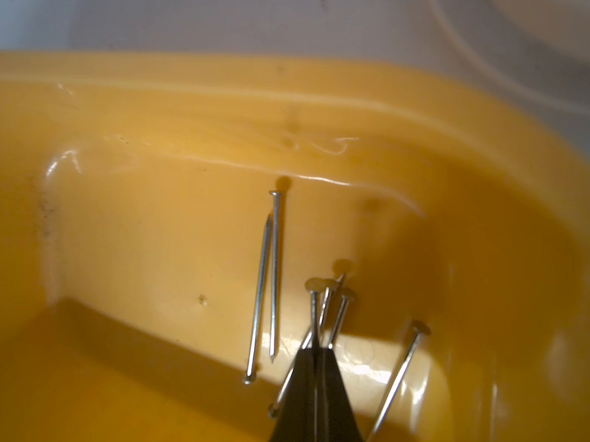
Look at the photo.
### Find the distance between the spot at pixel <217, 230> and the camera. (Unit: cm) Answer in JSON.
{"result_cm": 11.9}

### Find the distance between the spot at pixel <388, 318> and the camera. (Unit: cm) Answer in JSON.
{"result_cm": 9.6}

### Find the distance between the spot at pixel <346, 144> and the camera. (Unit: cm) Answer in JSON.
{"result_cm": 9.1}

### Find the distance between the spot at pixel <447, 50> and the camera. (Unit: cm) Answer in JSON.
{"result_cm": 8.0}

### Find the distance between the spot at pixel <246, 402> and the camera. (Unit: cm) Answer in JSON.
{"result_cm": 13.0}

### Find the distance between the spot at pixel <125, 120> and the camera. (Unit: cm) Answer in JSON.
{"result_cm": 12.4}

